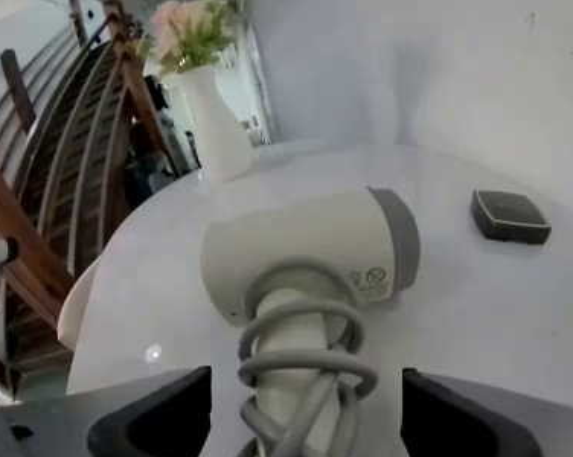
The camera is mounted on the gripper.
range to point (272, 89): 80.9in
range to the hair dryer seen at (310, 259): 3.9in
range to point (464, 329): 4.3in
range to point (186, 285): 8.1in
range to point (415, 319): 4.9in
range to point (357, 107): 25.7in
